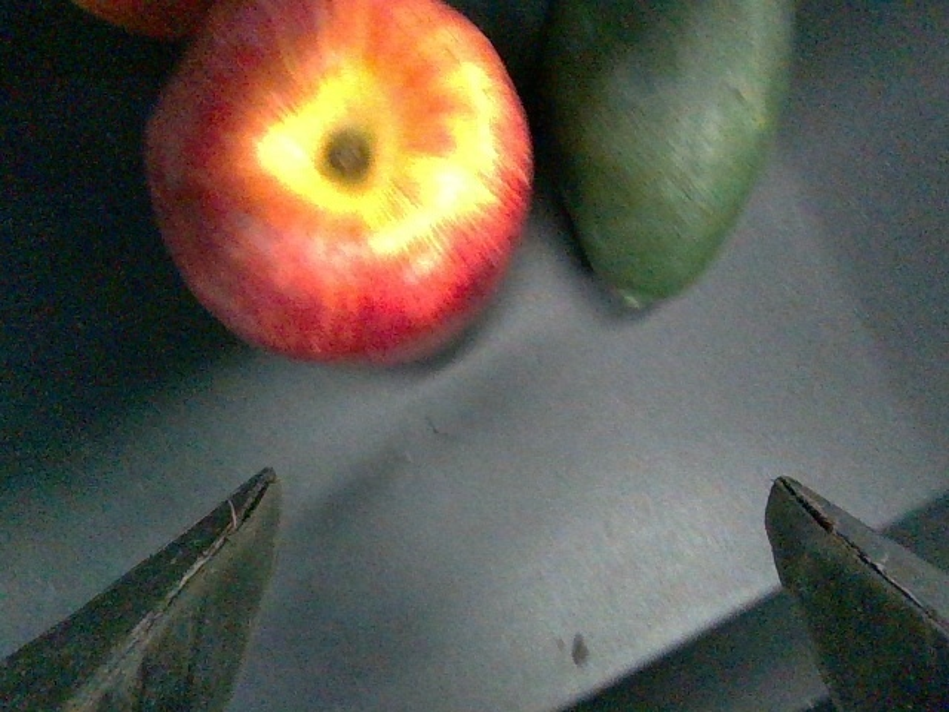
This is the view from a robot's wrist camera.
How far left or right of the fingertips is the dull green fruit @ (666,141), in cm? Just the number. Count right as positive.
+3.2
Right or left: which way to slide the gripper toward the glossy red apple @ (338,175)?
left
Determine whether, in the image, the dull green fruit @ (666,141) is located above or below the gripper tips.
above
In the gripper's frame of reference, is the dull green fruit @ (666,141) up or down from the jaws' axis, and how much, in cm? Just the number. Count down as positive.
-4.8
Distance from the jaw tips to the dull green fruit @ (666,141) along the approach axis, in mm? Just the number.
53
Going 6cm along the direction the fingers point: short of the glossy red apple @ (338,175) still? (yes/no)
no
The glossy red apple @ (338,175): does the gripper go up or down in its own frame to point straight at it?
up
